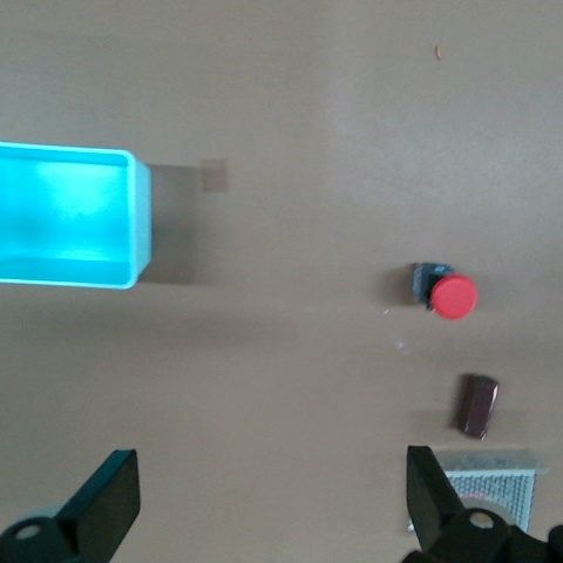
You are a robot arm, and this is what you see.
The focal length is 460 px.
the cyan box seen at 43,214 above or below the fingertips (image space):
above
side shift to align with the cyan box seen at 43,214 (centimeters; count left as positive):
23.4
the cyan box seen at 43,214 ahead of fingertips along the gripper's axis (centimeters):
26.9
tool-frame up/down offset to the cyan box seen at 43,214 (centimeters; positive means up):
10.7
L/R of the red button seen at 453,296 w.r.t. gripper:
right
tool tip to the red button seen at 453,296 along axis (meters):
0.234
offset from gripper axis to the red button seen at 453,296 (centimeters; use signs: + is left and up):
(-13.9, 3.4)
